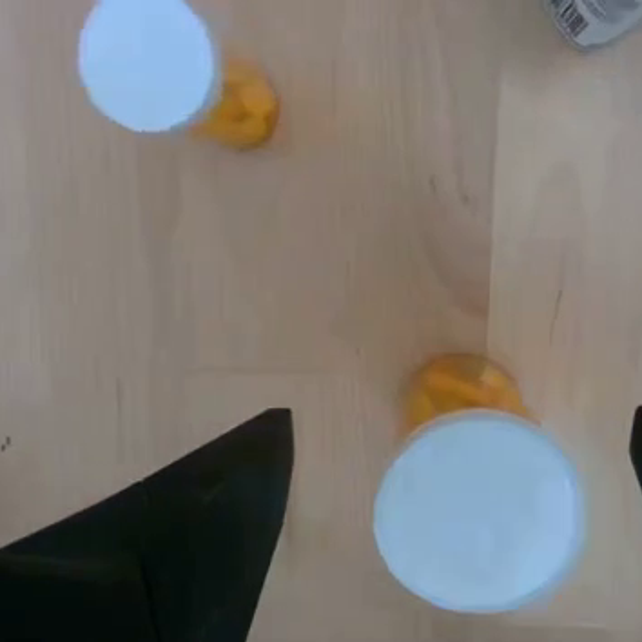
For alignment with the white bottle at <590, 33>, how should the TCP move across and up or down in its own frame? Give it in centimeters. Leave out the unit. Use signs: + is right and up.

(3.7, 7.4)

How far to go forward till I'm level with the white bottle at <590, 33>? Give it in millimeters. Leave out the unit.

72

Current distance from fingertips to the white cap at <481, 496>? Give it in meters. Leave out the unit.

0.016

